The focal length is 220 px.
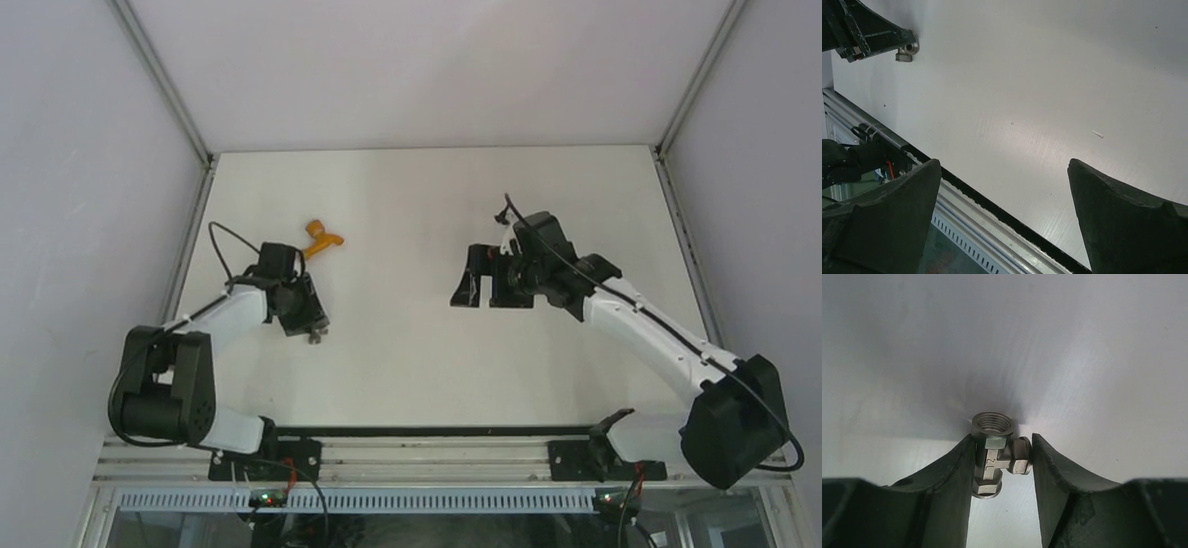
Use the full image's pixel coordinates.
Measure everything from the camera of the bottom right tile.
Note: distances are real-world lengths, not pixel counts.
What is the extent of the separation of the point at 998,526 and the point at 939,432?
12.6 centimetres

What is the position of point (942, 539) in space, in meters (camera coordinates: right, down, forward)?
(-0.021, 0.043, 0.073)

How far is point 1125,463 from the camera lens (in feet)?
0.72

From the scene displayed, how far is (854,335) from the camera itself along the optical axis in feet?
0.34

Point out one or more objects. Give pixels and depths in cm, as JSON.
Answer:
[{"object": "grey metal fitting", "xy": [993, 455], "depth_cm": 13.4}]

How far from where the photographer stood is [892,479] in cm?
15.3

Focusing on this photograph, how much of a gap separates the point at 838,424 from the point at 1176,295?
21.8 cm

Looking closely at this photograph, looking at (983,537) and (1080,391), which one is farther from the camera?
(983,537)

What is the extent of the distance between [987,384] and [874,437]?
0.08 m

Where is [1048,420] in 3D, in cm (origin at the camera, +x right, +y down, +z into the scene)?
(3.0, 0.7, 16.4)

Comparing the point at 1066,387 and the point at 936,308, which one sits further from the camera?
the point at 1066,387

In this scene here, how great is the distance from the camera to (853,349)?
4.23 inches

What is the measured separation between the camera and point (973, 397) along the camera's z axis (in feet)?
0.45

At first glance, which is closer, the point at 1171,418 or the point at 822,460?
the point at 822,460

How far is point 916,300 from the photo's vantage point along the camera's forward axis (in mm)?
104

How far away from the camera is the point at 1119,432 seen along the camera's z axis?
19.2cm

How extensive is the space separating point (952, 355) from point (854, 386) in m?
0.05

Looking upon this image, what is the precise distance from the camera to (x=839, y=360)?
0.11 m
